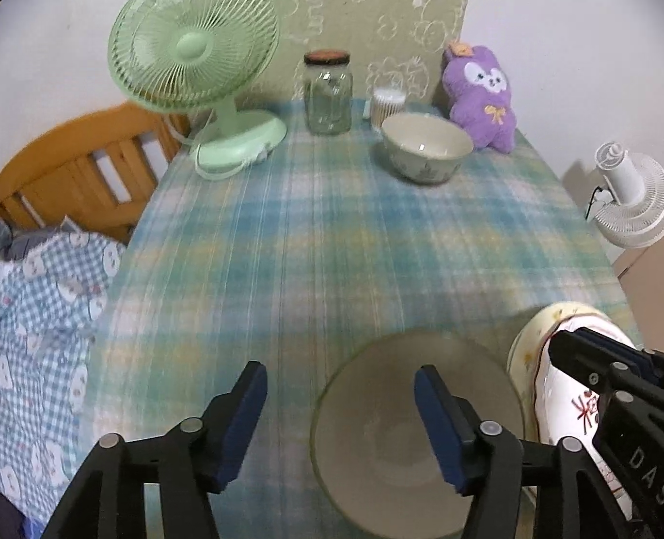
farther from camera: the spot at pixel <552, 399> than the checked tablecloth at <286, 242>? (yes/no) no
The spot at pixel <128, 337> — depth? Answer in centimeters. 26 centimeters
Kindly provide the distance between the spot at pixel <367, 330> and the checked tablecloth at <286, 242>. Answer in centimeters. 14 centimeters
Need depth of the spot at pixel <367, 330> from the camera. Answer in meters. 0.27 meters
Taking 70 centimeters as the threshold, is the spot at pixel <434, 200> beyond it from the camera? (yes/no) no
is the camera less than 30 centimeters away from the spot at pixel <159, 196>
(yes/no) no
